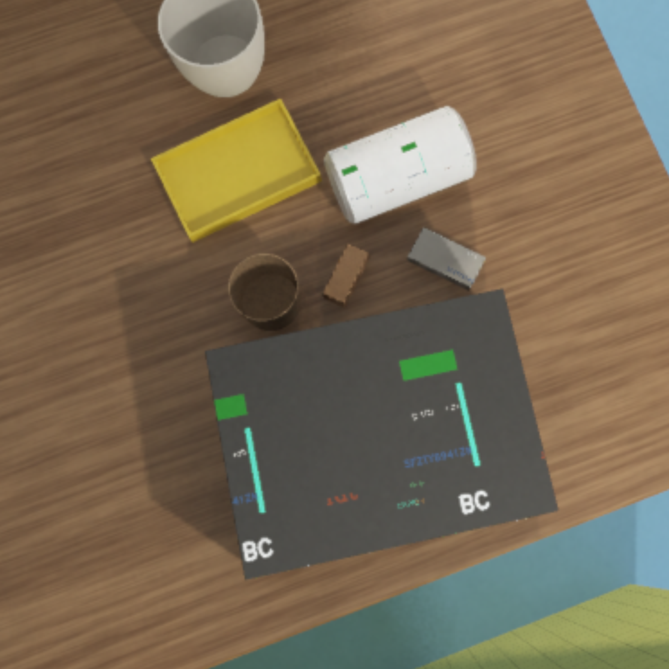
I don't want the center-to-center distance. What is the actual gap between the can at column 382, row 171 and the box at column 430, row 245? 1.0 in.
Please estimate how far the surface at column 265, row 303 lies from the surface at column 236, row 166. 5.3 in.
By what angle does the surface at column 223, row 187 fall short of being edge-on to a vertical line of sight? 90°.
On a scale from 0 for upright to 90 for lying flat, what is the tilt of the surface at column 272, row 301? 90°.
